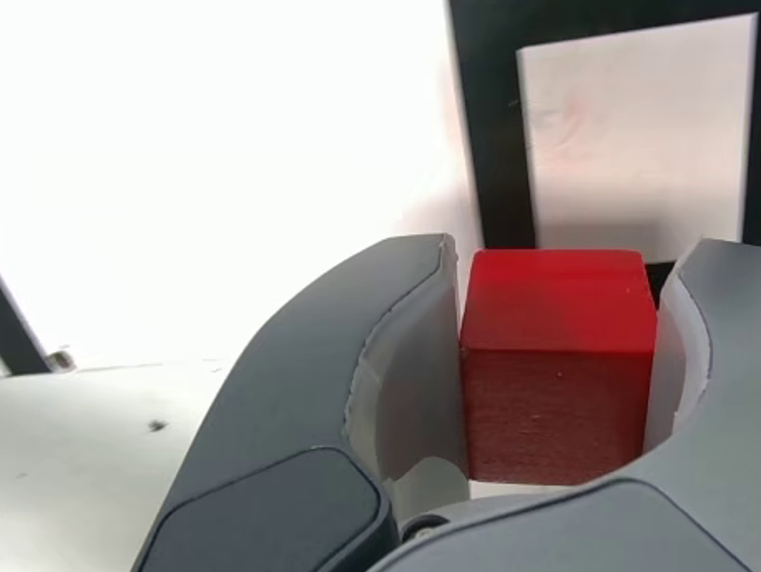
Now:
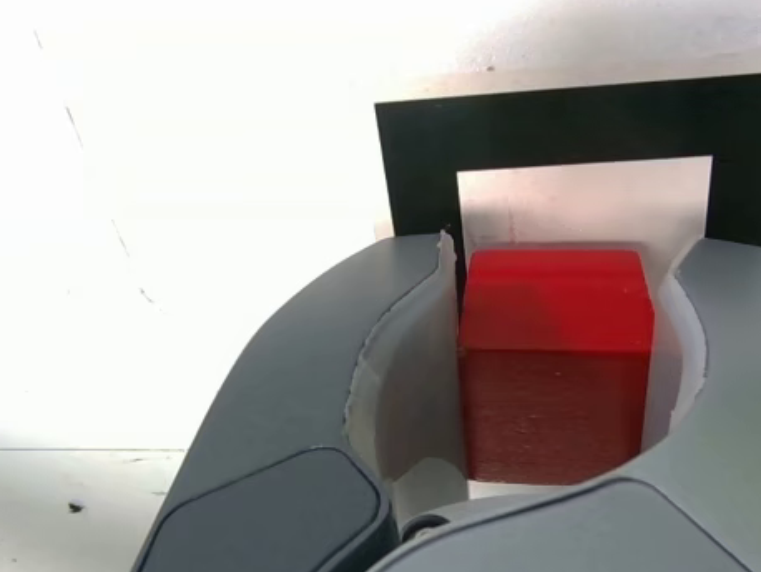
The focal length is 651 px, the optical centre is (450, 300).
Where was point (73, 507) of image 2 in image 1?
[155, 426]
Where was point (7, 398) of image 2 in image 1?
[96, 315]
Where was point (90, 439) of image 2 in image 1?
[173, 353]
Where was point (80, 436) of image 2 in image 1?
[164, 350]
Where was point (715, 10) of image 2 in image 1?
out of view
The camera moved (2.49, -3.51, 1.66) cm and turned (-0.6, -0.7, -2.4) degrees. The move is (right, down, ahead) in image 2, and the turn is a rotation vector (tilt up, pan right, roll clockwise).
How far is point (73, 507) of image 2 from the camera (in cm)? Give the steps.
Match in image 1: (155, 426)
Lens distortion: small
With the camera's turn undone = (155, 426) rotated by (0.6, 0.7, 2.4) degrees = (160, 406)
Disparity in y = 406 − 507 = -101 px
Pixels from centre = 406 − 300 = 106 px
Depth = (focal length × move down − pixels from centre × move ahead) / disparity = (651 × (-3.51) − 106 × 1.66) / (-101) = (-2285.01 − 175.96) / (-101) = -2460.97 / (-101) = 24.4 cm
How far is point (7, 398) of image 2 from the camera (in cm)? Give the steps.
Match in image 1: (96, 315)
Lens distortion: small
With the camera's turn undone = (96, 315) rotated by (0.6, 0.7, 2.4) degrees = (106, 294)
Disparity in y = 294 − 398 = -104 px
Pixels from centre = 294 − 300 = -6 px
Depth = (focal length × move down − pixels from centre × move ahead) / disparity = (651 × (-3.51) − (-6) × 1.66) / (-104) = (-2285.01 − (-9.96)) / (-104) = -2275.05 / (-104) = 21.9 cm
